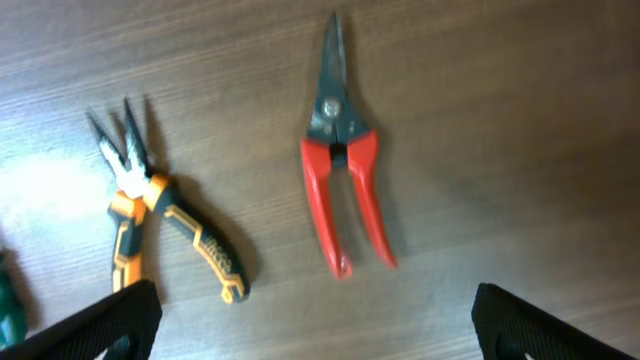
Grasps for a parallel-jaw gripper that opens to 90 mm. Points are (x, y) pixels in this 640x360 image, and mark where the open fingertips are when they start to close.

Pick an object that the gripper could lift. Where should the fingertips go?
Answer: [[287, 166], [394, 146]]

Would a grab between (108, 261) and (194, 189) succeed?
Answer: Yes

